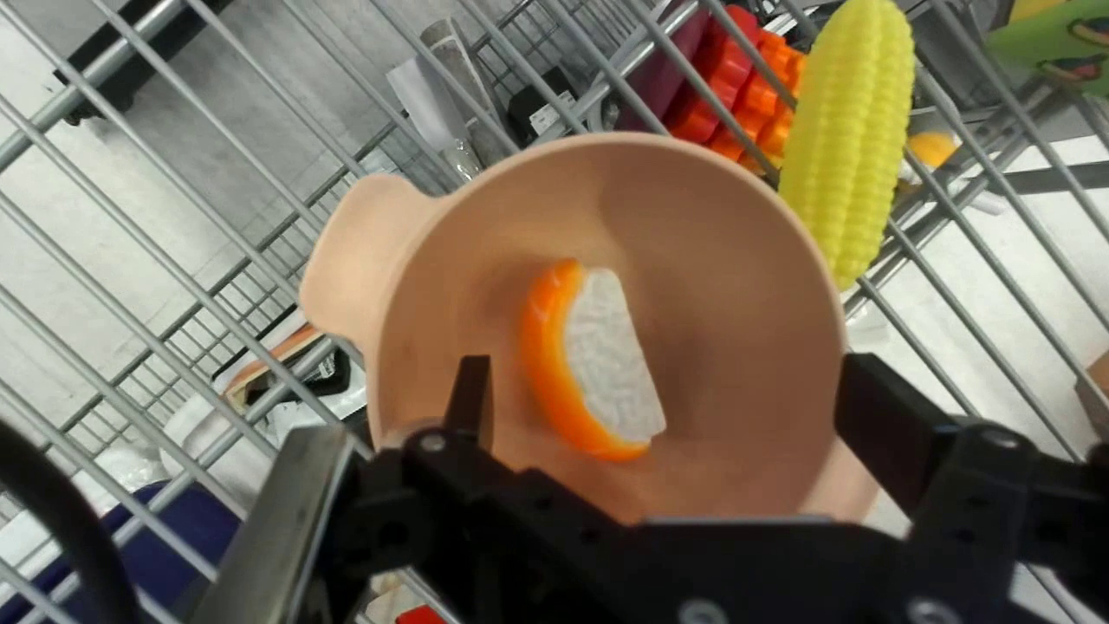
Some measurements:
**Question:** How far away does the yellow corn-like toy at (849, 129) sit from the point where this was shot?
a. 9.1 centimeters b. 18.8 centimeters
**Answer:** b

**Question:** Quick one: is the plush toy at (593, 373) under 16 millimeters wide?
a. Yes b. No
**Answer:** b

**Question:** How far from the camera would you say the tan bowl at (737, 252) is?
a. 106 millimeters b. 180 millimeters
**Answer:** b

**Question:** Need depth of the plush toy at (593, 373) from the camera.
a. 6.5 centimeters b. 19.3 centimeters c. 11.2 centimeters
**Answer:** b

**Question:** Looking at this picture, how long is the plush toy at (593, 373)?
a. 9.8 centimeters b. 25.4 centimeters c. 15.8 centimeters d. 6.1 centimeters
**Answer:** d

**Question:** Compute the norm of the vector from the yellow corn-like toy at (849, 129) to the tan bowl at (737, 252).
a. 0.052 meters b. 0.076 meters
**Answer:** a

